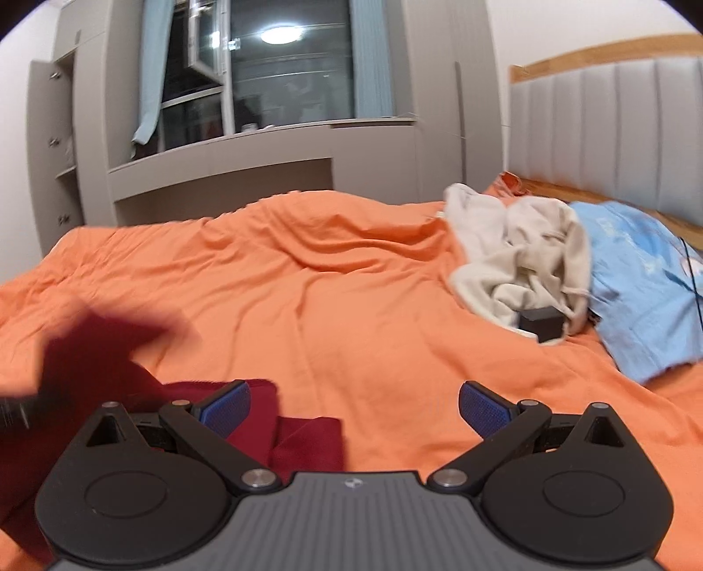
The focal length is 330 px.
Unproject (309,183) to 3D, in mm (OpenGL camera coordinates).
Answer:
(-261, 707, -1783)

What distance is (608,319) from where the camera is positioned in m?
0.348

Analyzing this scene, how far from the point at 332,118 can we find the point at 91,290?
2.183 metres

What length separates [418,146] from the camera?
162.8cm

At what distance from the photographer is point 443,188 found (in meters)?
1.739

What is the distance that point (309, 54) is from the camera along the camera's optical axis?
2029mm

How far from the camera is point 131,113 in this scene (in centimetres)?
155.4

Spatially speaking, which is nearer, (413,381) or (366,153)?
(413,381)

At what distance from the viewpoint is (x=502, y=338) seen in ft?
1.190

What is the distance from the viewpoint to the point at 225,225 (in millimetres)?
855

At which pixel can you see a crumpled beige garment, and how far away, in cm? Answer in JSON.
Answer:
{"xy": [519, 250], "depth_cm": 49.6}

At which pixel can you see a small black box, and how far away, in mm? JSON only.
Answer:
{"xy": [541, 322], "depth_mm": 411}

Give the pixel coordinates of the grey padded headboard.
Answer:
(615, 131)

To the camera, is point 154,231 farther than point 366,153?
No

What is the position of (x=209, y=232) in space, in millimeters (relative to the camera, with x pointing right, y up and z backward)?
(-412, 210, -845)

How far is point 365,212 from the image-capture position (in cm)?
77.7

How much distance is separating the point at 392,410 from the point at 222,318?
0.361 m

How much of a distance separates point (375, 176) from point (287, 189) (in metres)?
0.519

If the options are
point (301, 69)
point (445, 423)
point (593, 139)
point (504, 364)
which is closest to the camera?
point (445, 423)

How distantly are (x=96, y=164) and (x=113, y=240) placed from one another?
94.3 centimetres
